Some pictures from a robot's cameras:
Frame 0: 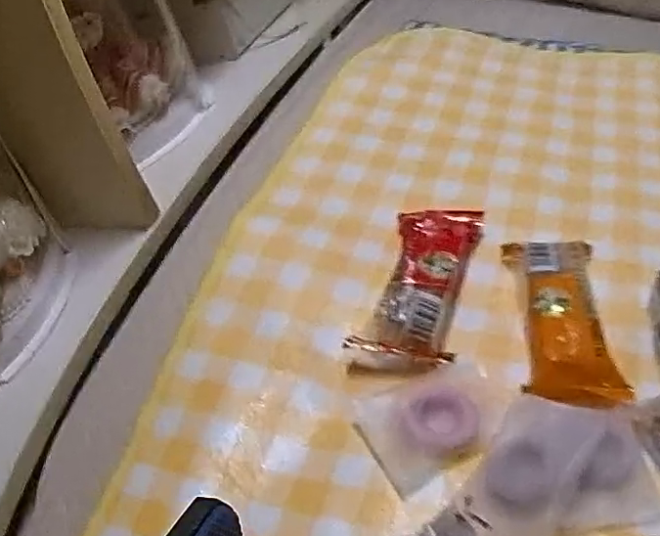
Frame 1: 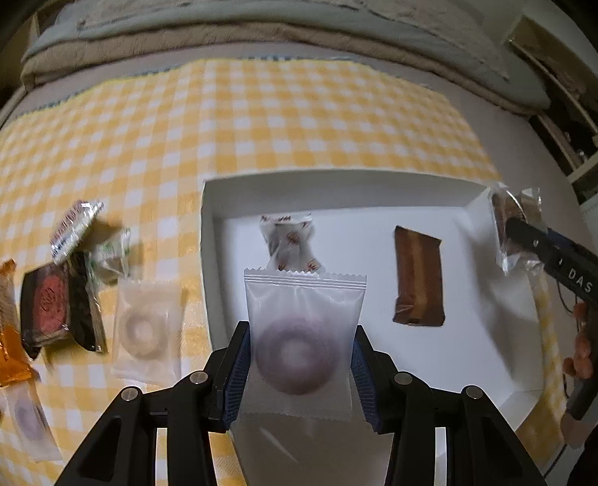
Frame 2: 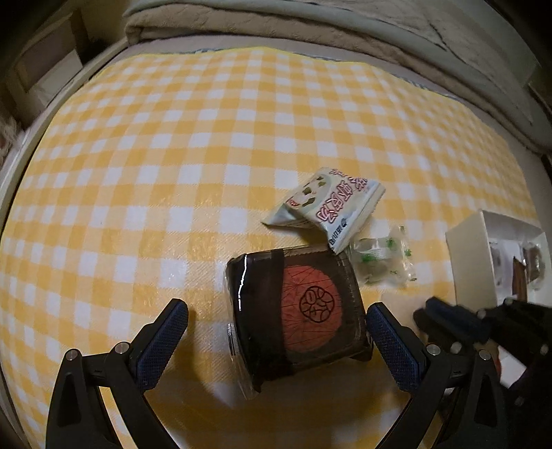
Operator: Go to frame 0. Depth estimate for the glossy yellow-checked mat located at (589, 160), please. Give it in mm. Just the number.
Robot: 475
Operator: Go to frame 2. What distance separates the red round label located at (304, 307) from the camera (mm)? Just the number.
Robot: 89
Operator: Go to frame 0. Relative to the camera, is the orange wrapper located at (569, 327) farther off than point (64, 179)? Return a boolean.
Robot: False
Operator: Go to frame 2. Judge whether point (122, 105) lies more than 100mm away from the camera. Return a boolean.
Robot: True
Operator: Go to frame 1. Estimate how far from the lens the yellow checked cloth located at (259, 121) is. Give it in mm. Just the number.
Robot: 235
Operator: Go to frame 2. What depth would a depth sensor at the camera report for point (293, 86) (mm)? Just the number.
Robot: 172
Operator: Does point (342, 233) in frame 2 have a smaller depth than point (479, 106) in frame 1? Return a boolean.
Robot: True
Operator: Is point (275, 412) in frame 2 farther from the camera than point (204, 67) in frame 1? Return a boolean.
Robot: False
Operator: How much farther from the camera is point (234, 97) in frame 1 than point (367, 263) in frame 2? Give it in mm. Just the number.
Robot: 133
